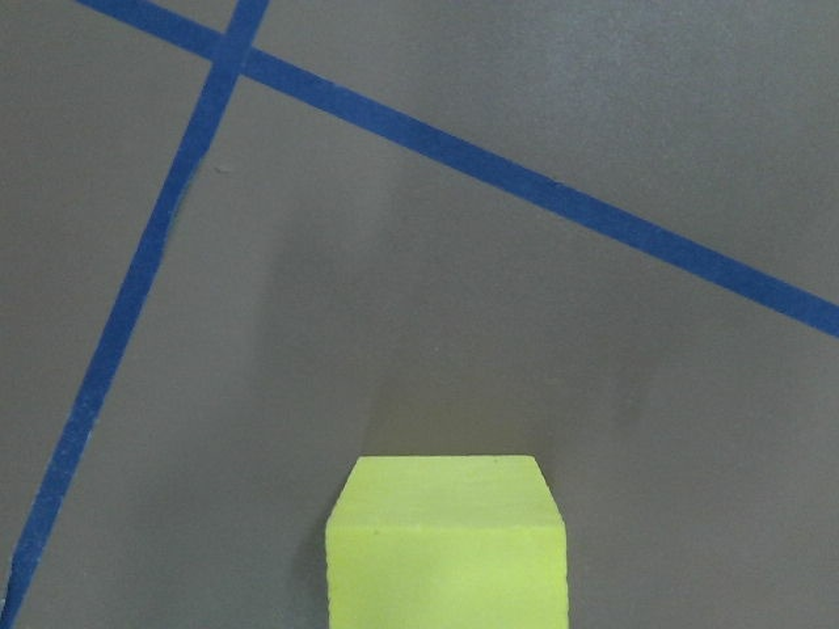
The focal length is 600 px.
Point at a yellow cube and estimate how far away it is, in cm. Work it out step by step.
Position in the image: (443, 543)
Edge pixels: (327, 542), (565, 542)
Size in the image = 565 - 327 = 238 px
Real size: about 6.1 cm
Depth = focal length * real size / size in the image = 600 * 6.1 / 238 = 15.4 cm
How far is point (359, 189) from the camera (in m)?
0.209
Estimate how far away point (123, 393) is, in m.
0.217
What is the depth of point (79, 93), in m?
0.210
